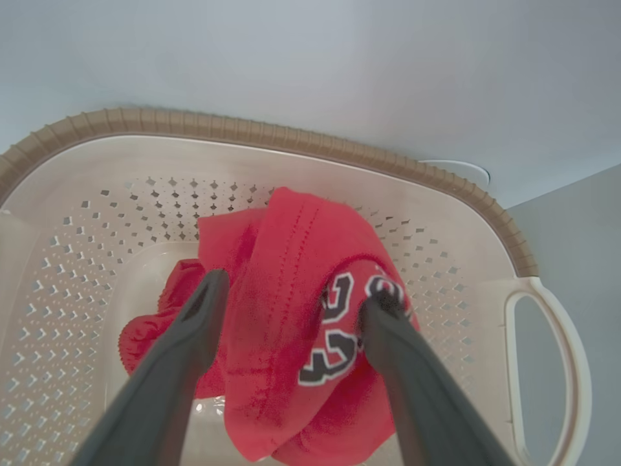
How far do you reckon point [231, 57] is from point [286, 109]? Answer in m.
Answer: about 0.045 meters
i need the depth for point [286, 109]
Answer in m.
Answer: about 0.186 meters
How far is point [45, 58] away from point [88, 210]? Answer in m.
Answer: about 0.123 meters
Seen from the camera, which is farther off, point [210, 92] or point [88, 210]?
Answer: point [88, 210]
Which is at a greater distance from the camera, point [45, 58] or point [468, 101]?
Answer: point [468, 101]
